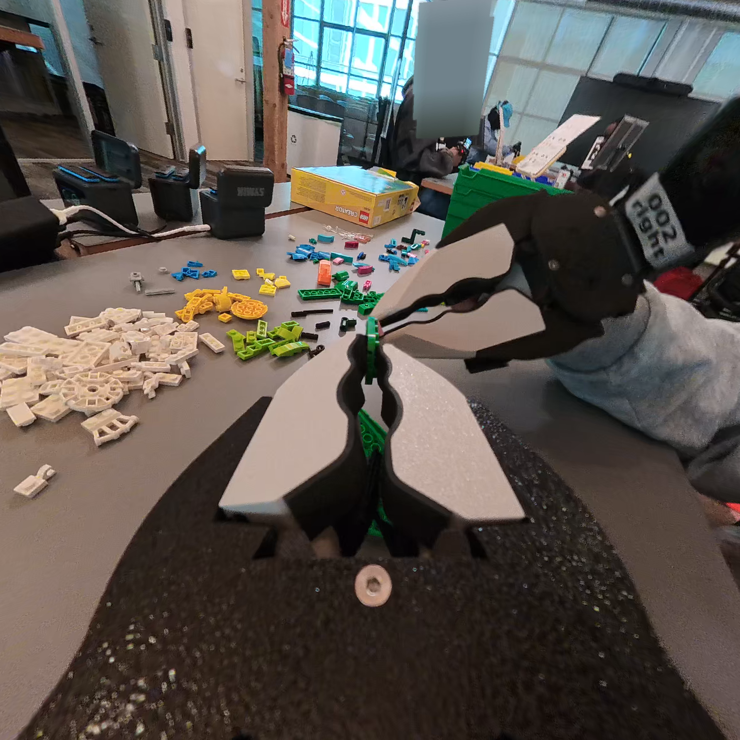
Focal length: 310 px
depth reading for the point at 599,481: 0.22 m
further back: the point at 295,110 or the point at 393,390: the point at 295,110
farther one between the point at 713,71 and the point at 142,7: the point at 713,71
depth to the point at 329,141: 4.09 m
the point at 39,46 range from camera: 1.02 m
